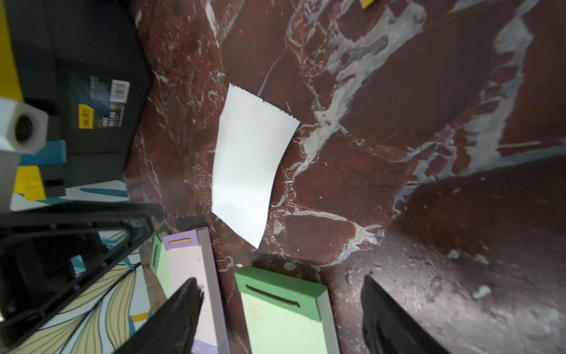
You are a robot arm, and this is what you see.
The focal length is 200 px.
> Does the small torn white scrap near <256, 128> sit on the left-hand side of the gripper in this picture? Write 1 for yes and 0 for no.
1
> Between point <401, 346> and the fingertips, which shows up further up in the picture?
the fingertips
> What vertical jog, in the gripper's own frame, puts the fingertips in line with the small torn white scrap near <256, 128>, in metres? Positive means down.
-0.043
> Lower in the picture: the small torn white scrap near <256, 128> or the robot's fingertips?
the robot's fingertips
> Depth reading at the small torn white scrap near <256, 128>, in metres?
0.175
